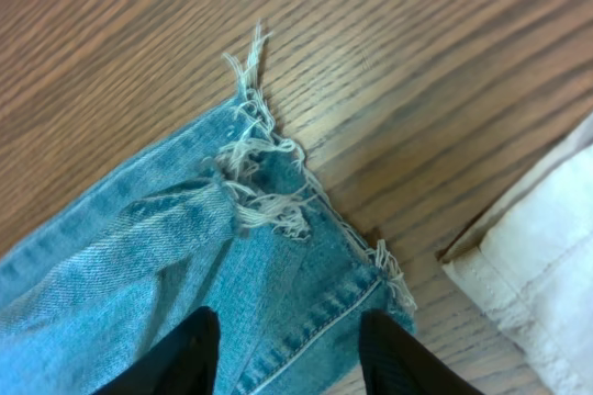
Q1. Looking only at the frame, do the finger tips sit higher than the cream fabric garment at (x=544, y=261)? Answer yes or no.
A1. no

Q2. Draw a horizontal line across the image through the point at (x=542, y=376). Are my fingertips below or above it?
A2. above

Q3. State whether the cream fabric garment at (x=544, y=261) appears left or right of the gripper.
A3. right

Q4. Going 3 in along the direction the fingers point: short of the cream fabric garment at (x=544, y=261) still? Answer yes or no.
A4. no

